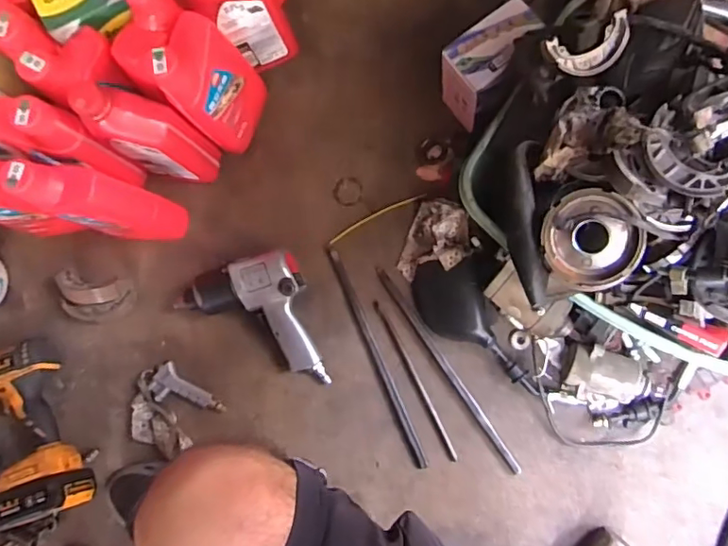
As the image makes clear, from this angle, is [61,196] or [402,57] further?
[402,57]

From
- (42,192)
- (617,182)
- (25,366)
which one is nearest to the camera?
(617,182)

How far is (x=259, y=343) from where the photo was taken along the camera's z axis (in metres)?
0.831

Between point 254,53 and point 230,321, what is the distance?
405 millimetres

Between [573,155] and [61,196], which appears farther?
[61,196]

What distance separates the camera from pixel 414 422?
779 millimetres

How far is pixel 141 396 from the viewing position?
828 millimetres

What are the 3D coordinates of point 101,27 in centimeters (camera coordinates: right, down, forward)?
(-33.5, -31.5, 73.1)

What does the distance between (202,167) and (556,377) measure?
59.8 centimetres

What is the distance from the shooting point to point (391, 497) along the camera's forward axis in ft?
2.525

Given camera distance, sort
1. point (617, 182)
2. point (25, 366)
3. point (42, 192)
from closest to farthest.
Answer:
point (617, 182) → point (42, 192) → point (25, 366)

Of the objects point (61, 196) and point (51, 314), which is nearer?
point (61, 196)

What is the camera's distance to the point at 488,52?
68.6 centimetres

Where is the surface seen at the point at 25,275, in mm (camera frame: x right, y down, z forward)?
(-537, 4, 916)

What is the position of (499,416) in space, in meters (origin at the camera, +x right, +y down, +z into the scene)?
(0.195, 0.206, 0.768)

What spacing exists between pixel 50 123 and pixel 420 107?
1.619 feet

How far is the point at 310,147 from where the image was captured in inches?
34.19

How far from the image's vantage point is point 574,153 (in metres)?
0.548

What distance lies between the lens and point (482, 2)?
81.9 centimetres

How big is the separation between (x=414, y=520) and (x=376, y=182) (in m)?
0.502

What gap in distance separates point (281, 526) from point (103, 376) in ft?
2.014

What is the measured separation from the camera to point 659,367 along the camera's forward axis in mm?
744

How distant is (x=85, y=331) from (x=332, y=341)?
0.378m
